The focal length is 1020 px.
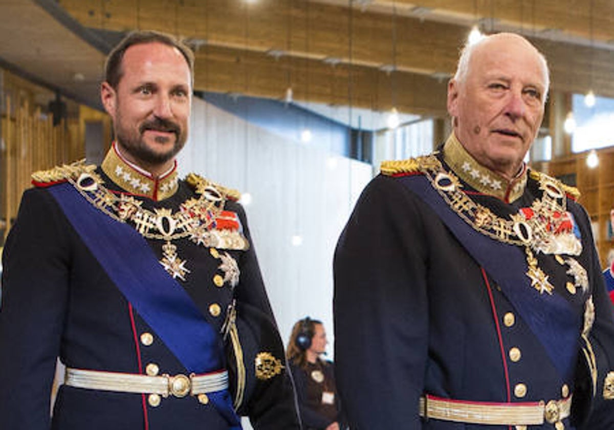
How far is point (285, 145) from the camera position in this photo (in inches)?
323

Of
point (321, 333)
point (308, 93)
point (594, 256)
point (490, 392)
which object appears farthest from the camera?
point (308, 93)

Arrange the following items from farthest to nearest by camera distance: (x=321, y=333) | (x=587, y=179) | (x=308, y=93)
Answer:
(x=308, y=93) → (x=321, y=333) → (x=587, y=179)

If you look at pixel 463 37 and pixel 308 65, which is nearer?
pixel 463 37

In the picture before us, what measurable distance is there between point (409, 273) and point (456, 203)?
9.0 inches

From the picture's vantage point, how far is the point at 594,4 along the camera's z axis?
684 centimetres

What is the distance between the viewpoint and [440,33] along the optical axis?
7.85 metres

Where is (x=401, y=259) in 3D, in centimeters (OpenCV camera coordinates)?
(19, 9, 201)

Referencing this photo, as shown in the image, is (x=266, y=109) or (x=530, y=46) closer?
(x=530, y=46)

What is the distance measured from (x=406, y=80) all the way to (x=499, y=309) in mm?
5387

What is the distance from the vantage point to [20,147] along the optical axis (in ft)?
30.4

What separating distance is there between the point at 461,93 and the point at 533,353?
561 mm

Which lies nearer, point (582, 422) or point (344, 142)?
point (582, 422)

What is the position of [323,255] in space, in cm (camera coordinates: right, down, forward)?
(12, 30, 755)

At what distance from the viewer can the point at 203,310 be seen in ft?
7.26

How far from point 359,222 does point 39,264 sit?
26.6 inches

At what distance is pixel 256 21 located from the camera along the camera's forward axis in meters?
8.54

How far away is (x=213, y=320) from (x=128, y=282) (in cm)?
20

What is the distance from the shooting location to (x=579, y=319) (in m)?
2.13

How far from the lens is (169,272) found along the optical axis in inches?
87.3

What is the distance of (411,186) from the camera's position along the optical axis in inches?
84.2

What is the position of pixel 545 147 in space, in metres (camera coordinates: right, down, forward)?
(1.25, -0.35, 5.36)

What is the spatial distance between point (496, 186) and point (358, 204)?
1.01 feet
